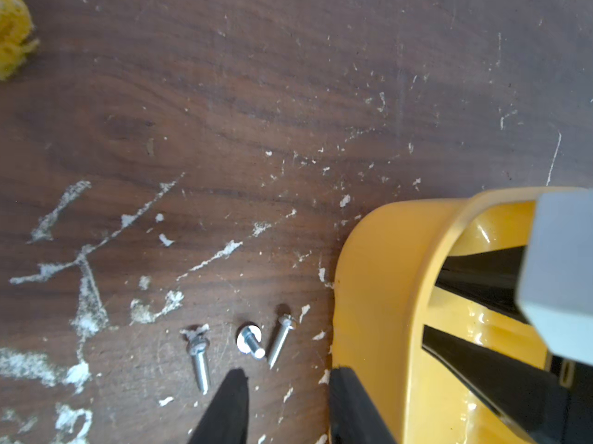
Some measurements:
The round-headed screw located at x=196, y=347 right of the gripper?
No.
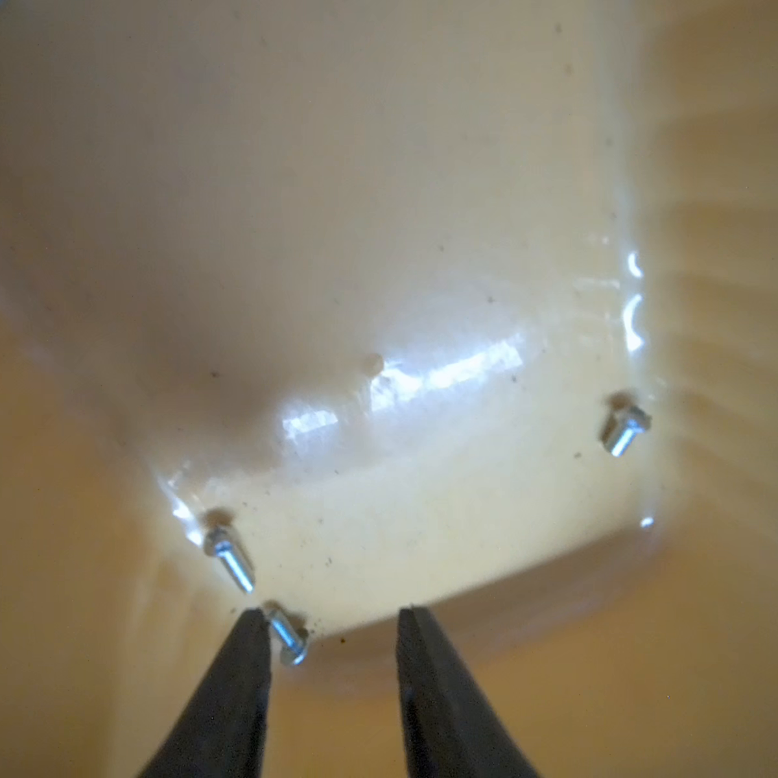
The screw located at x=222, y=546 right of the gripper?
No.
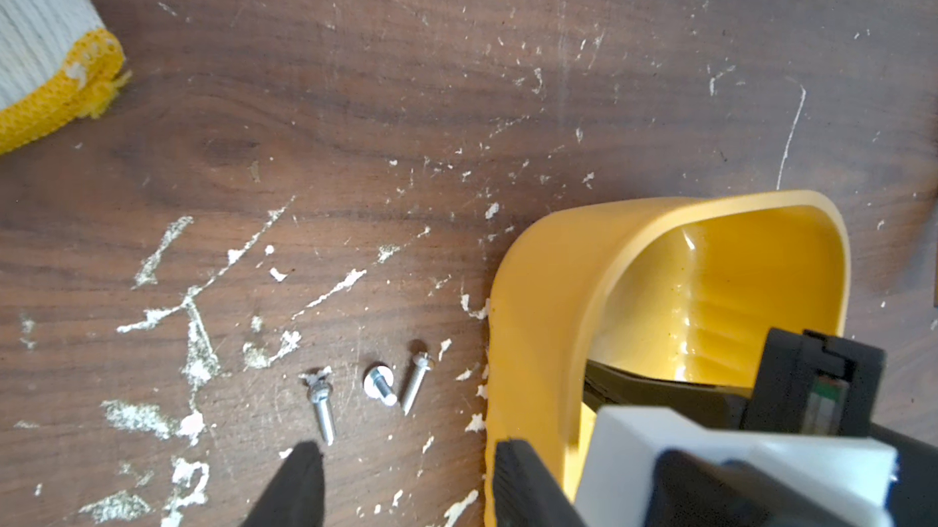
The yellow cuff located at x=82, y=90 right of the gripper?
No.
